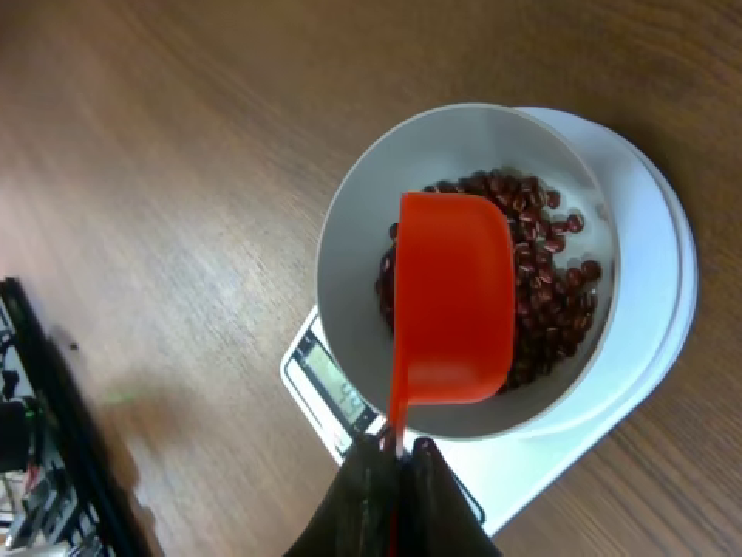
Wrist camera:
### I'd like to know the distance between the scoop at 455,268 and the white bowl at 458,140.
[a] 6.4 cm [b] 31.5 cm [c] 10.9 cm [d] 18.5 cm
[c]

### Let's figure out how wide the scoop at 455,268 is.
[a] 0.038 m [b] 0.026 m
[b]

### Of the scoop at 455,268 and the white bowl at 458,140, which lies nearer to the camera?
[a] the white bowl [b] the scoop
[b]

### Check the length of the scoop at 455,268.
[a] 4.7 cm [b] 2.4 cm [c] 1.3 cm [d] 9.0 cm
[a]

